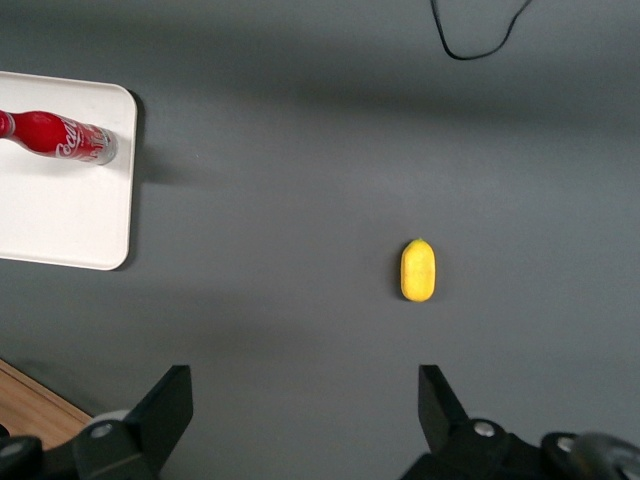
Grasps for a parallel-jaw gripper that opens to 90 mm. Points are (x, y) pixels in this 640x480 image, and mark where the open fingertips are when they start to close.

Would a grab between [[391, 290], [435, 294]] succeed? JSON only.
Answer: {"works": true}

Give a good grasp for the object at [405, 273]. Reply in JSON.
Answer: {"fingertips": [[392, 267], [437, 269]]}

